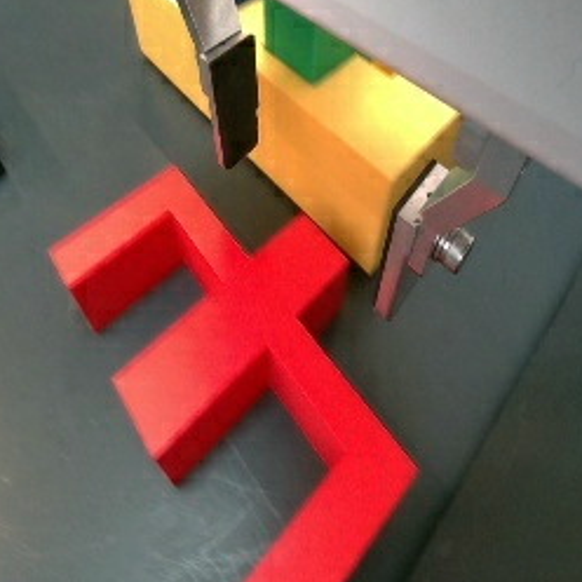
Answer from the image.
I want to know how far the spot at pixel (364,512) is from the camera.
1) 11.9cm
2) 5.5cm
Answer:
1) 11.9cm
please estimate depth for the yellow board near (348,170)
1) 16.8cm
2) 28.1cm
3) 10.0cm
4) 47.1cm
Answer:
1) 16.8cm
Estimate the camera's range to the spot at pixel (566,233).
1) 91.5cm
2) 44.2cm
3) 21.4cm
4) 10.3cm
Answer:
3) 21.4cm
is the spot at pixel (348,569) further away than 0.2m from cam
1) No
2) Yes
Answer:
1) No
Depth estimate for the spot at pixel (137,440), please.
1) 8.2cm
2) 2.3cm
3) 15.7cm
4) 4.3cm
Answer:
3) 15.7cm
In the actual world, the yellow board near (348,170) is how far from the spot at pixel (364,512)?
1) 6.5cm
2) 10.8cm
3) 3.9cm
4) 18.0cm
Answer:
2) 10.8cm
